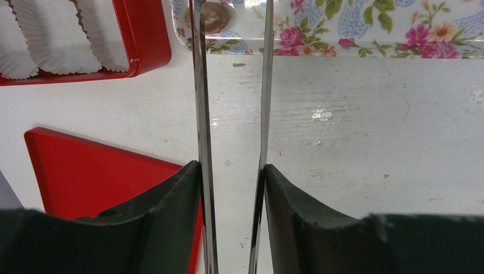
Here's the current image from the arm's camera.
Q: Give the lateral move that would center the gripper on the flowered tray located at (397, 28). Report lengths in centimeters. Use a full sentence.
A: The lateral shift required before the jaws line up with the flowered tray is 12.7 centimetres right.
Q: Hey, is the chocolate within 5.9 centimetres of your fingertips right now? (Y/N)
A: N
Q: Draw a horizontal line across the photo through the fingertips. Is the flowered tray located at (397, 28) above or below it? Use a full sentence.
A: The flowered tray located at (397, 28) appears above the fingertips in the photo.
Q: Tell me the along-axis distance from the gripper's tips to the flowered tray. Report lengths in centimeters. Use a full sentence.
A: Moving straight along its axis, the tool tip reaches the level of the flowered tray after 10.9 centimetres.
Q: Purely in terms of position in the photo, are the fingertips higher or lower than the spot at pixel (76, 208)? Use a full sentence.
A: In the photo, the fingertips appear higher than the spot at pixel (76, 208).
